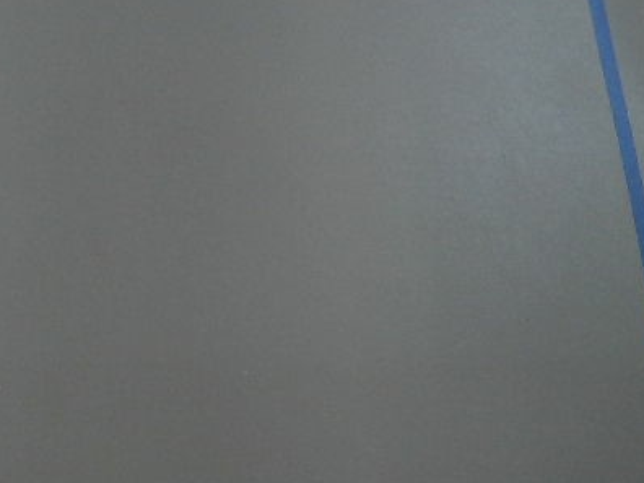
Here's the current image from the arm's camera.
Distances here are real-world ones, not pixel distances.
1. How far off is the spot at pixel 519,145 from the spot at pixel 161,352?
I'd say 0.243 meters.
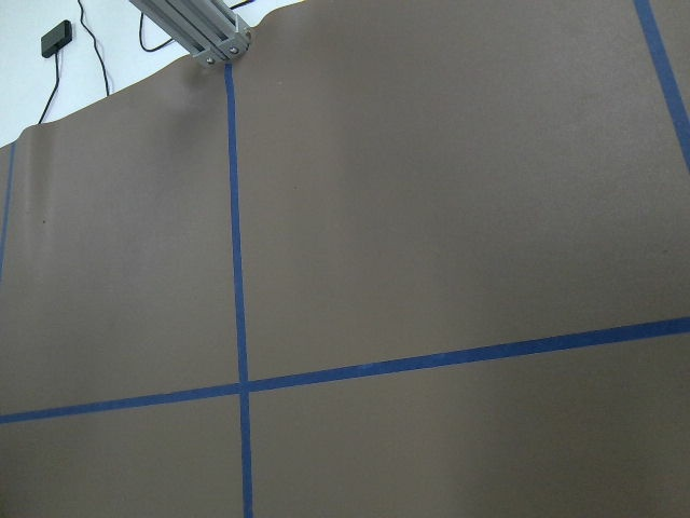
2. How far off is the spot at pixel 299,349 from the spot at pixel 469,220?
I'd say 0.189 meters.
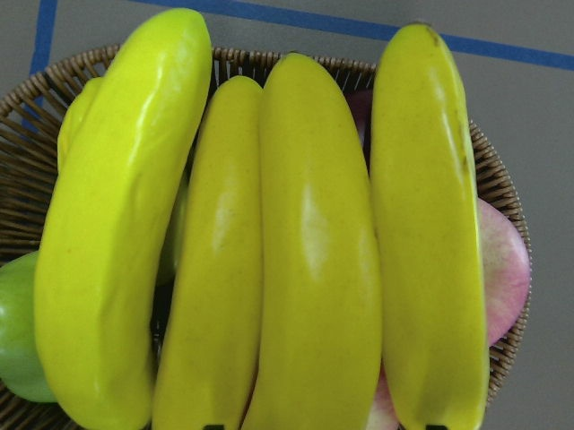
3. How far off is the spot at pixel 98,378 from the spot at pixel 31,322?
I'd say 0.041 meters.
